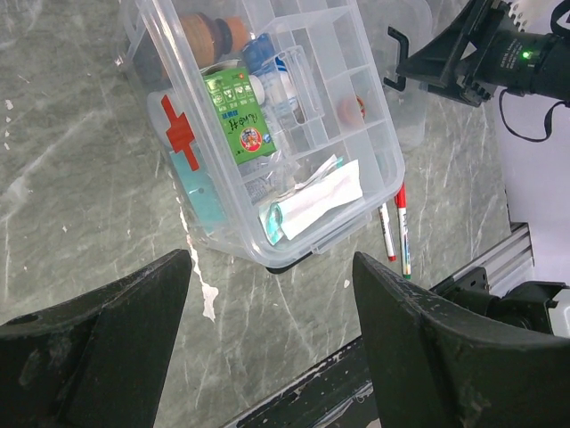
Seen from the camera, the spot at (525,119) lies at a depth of 64 centimetres.
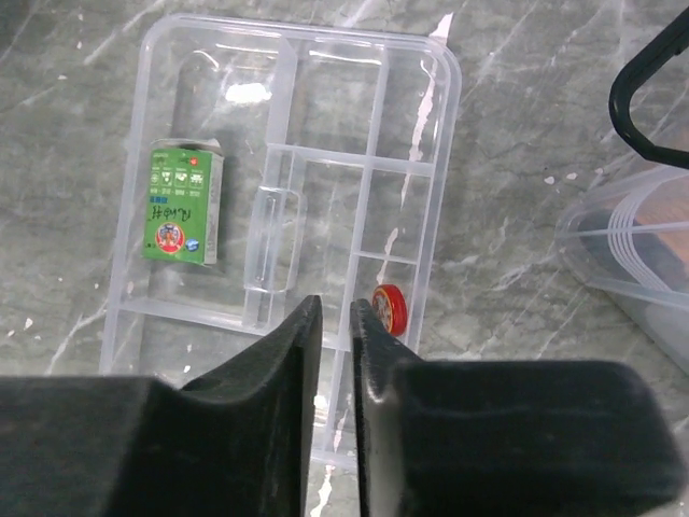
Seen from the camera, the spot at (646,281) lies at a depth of 15 centimetres.
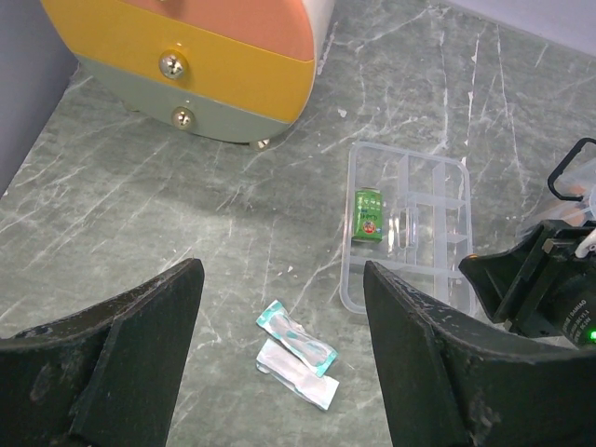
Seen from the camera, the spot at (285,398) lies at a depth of 37 centimetres.
